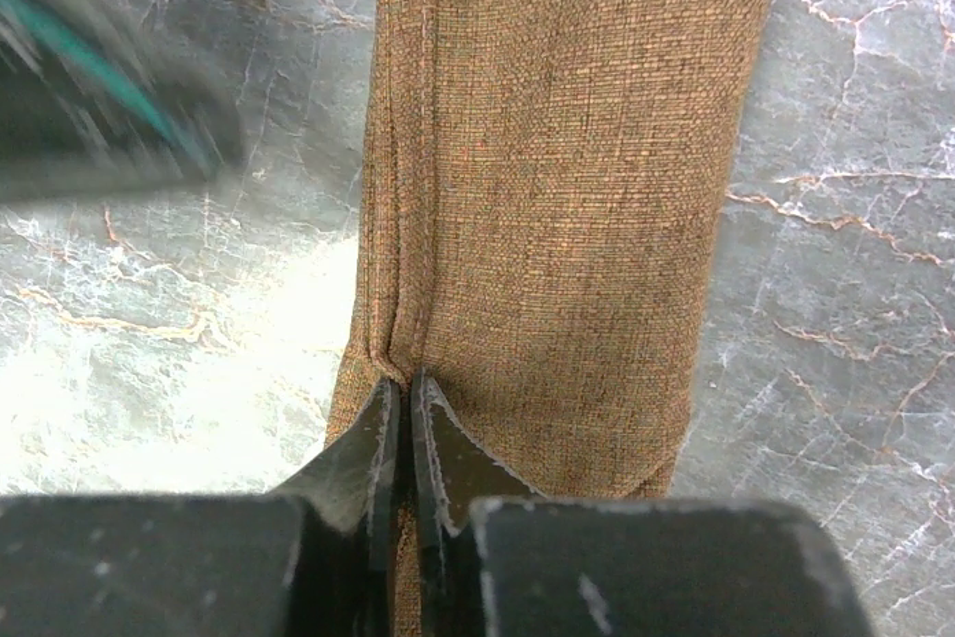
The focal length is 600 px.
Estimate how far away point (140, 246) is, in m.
0.171
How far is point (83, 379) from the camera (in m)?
0.181
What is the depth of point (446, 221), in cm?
14.0
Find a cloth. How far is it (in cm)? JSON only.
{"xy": [556, 98], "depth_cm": 12.8}
